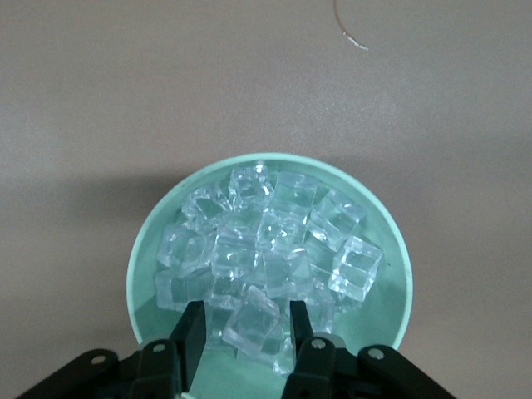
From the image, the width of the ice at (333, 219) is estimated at 2.2 cm.
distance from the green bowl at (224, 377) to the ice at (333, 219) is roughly 10.3 cm
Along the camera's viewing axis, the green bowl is 17.1 cm out.
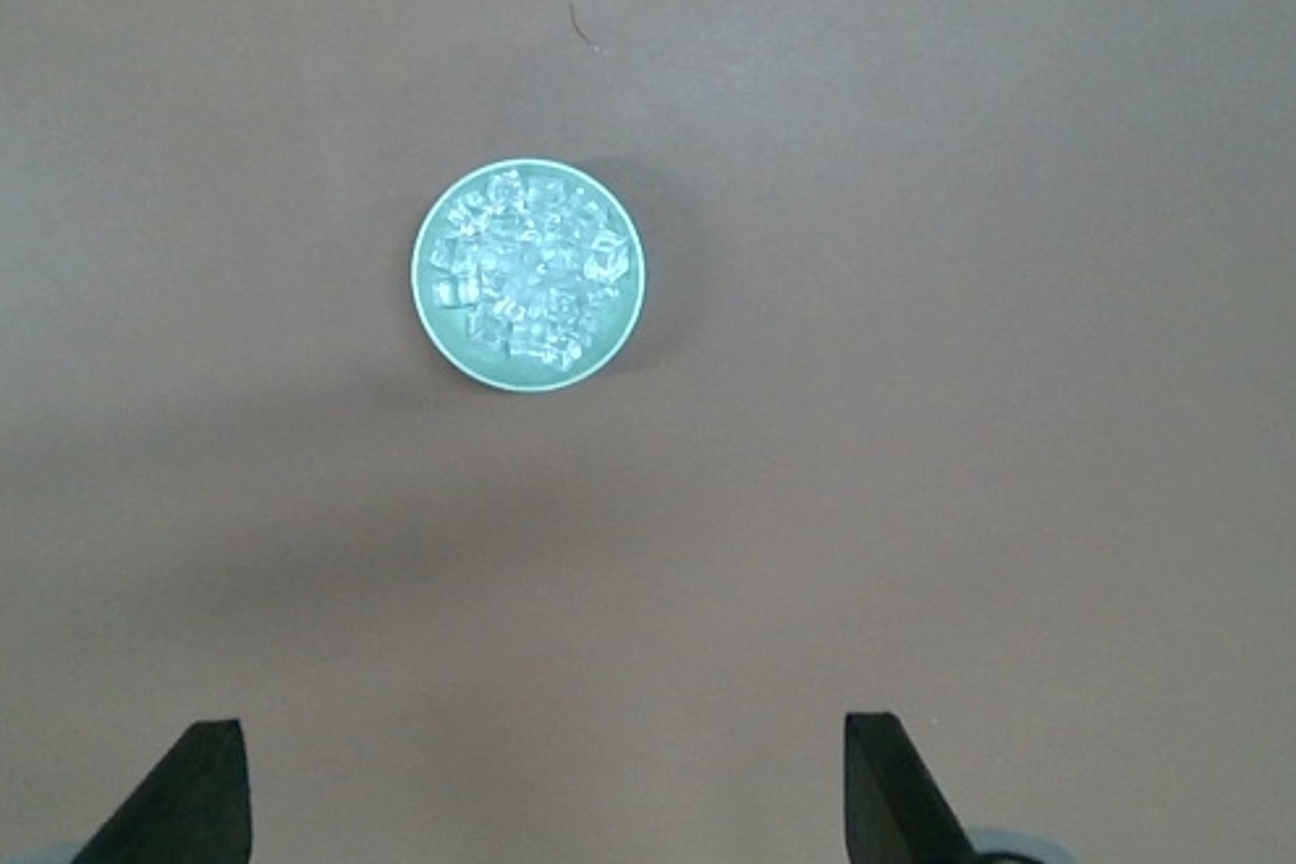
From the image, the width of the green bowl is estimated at 13.5 cm.
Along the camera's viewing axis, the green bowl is 60.4 cm out.
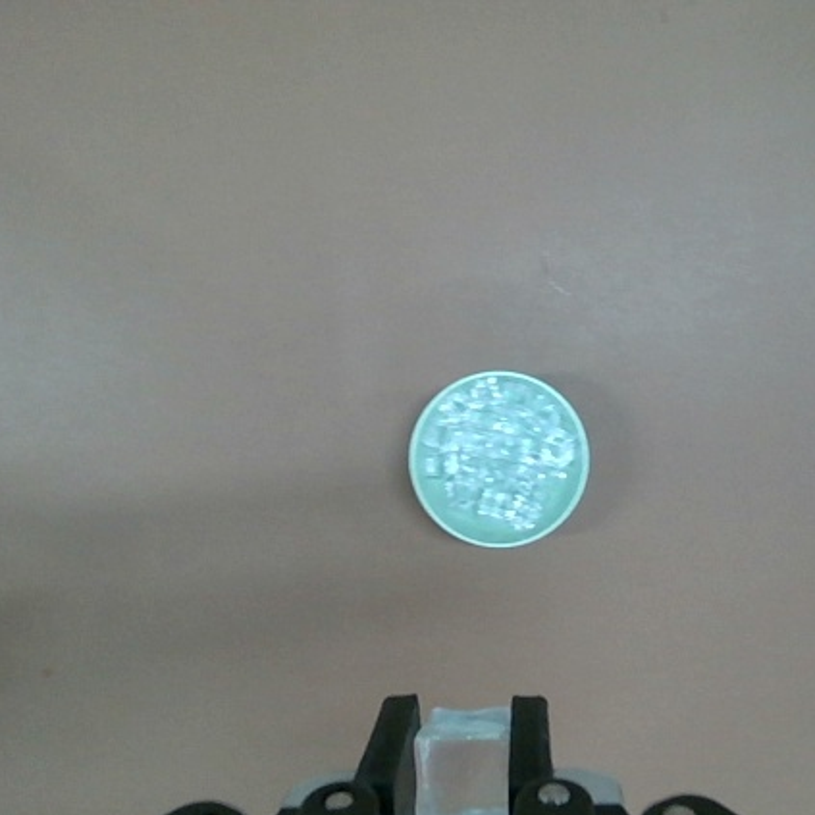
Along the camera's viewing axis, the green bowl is 58.2 cm out.
